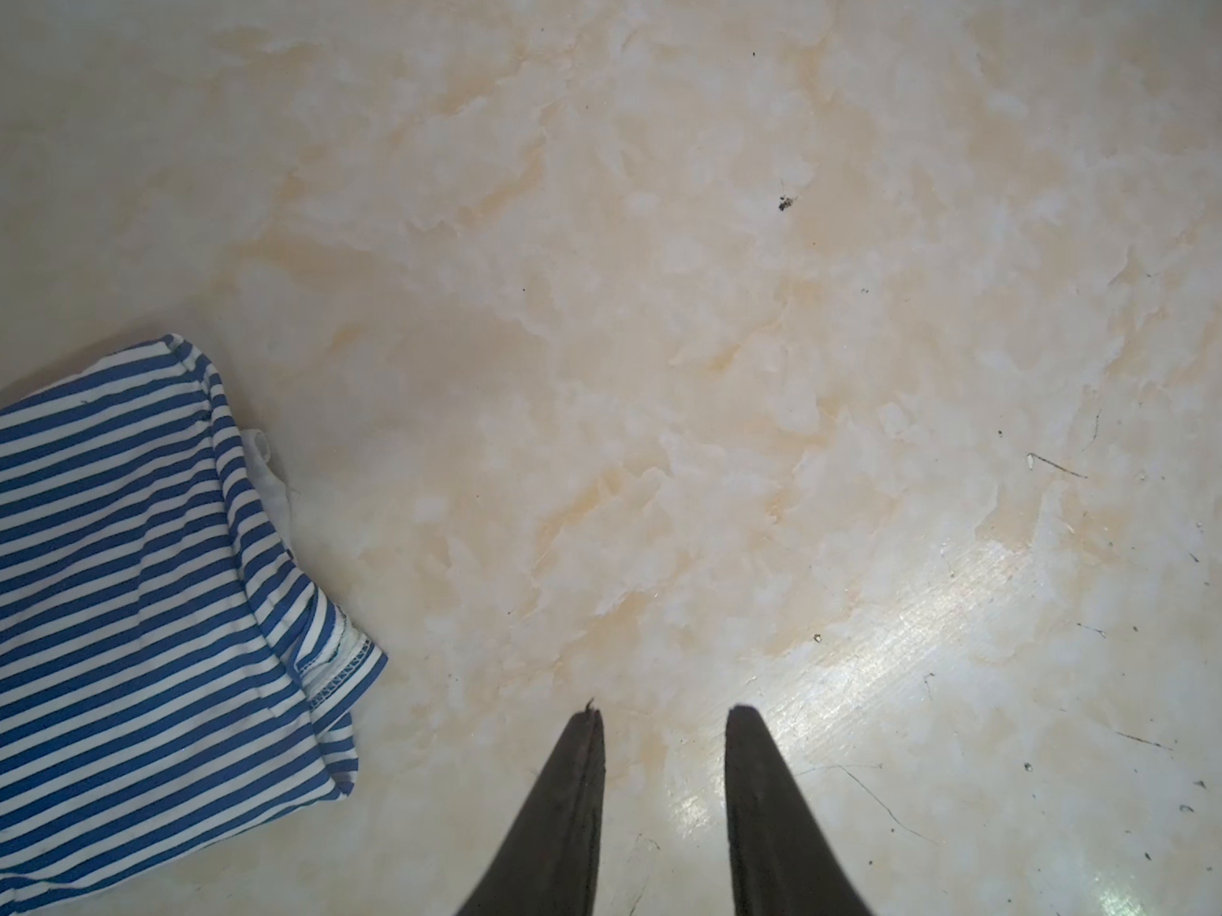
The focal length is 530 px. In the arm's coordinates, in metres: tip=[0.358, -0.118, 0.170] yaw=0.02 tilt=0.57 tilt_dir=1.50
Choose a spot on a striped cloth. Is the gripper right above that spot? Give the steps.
Striped cloth: at (133, 676)
Spot straight below the gripper: (630, 601)
Error right in the image ≈ -0.199 m
Error up in the image ≈ -0.020 m
Image right, in the arm's axes = (cos(yaw), sin(yaw)) = (cos(0.02), sin(0.02)) = (1.000, 0.020)
Image up, in the arm's axes = (-sin(yaw), cos(yaw)) = (-0.020, 1.000)
Move = error right · image right + error up · image up = -0.199 · (1.000, 0.020) + (-0.020) · (-0.020, 1.000) = (-0.199, -0.024) m
Goal = tip + move = (0.358, -0.118) + (-0.199, -0.024) = (0.159, -0.142) m
Distance to move = √((-0.199)² + (-0.024)²) = 0.200 m
Lined up (within 0.02 m)? 0.200 ≥ 0.02, so no
